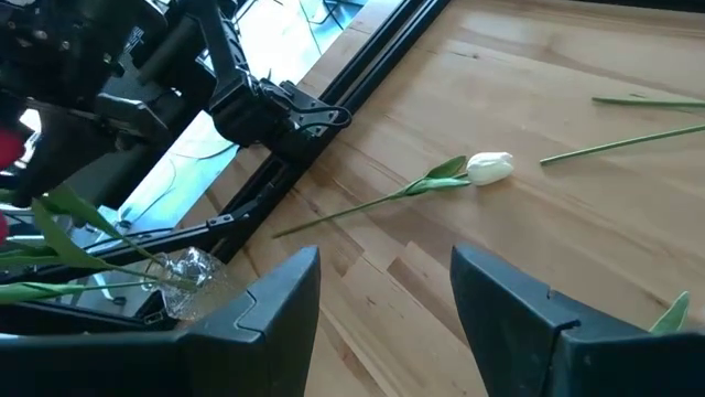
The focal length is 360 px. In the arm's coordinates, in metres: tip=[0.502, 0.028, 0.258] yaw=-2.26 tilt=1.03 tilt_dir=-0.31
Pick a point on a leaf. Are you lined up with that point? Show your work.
Leaf: pixel (669, 323)
Where the gripper would land, going straight down: (537, 364)
Gap right in the image ≈ 0.096 m
Gap up in the image ≈ 0.020 m
Image right, in the arm's axes = (cos(yaw), sin(yaw)) = (cos(-2.26), sin(-2.26)) = (-0.636, -0.772)
Image up, in the arm's axes = (-sin(yaw), cos(yaw)) = (0.772, -0.636)
Move = gap right * image right + gap up * image up = 0.096 * (-0.636, -0.772) + 0.020 * (0.772, -0.636) = (-0.046, -0.087) m
New position = tip + move = (0.502, 0.028) + (-0.046, -0.087) = (0.456, -0.059) m
Length of the move = sqrt((-0.046)^2 + (-0.087)^2) = 0.098 m
Lined up (within 0.02 m)? 0.098 >= 0.02, so no
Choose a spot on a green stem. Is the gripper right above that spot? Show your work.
Green stem: pixel (630, 141)
Where the gripper would land, going straight down: (537, 364)
Gap right in the image ≈ 0.129 m
Gap up in the image ≈ 0.185 m
Image right, in the arm's axes = (cos(yaw), sin(yaw)) = (cos(-2.26), sin(-2.26)) = (-0.636, -0.772)
Image up, in the arm's axes = (-sin(yaw), cos(yaw)) = (0.772, -0.636)
Move = gap right * image right + gap up * image up = 0.129 * (-0.636, -0.772) + 0.185 * (0.772, -0.636) = (0.061, -0.217) m
New position = tip + move = (0.502, 0.028) + (0.061, -0.217) = (0.563, -0.189) m
Length of the move = sqrt(0.061^2 + (-0.217)^2) = 0.225 m
Lined up (within 0.02 m)? 0.225 >= 0.02, so no
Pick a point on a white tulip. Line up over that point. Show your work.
White tulip: pixel (490, 167)
Where the gripper would land, going straight down: (537, 364)
Gap right in the image ≈ 0.004 m
Gap up in the image ≈ 0.186 m
Image right, in the arm's axes = (cos(yaw), sin(yaw)) = (cos(-2.26), sin(-2.26)) = (-0.636, -0.772)
Image up, in the arm's axes = (-sin(yaw), cos(yaw)) = (0.772, -0.636)
Move = gap right * image right + gap up * image up = 0.004 * (-0.636, -0.772) + 0.186 * (0.772, -0.636) = (0.141, -0.121) m
New position = tip + move = (0.502, 0.028) + (0.141, -0.121) = (0.643, -0.093) m
Length of the move = sqrt(0.141^2 + (-0.121)^2) = 0.186 m
Lined up already (within 0.02 m)? 0.186 >= 0.02, so no
